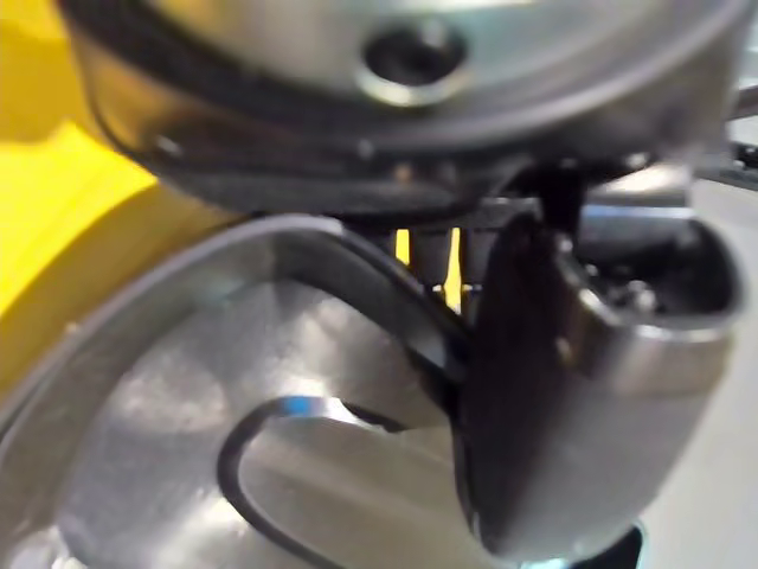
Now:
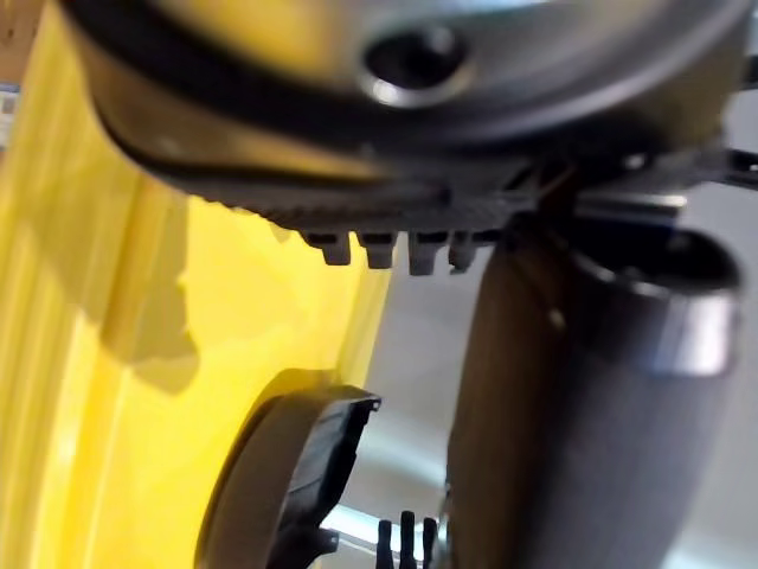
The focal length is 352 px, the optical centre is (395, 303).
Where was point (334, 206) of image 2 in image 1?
on the gripper
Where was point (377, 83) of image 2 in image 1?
moved
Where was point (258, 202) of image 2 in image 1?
on the gripper
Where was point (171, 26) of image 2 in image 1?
on the gripper
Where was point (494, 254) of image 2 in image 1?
on the gripper
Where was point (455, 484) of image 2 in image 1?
on the gripper
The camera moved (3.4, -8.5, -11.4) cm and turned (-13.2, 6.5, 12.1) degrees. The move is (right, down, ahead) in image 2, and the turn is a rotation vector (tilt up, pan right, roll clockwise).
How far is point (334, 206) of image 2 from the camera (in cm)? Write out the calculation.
Same point in image 1: it moves with the camera, so can't triangulate
Depth ≈ 6.0 cm
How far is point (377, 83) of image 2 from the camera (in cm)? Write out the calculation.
Same point in image 1: it moved, so can't triangulate
Depth ≈ 4.2 cm
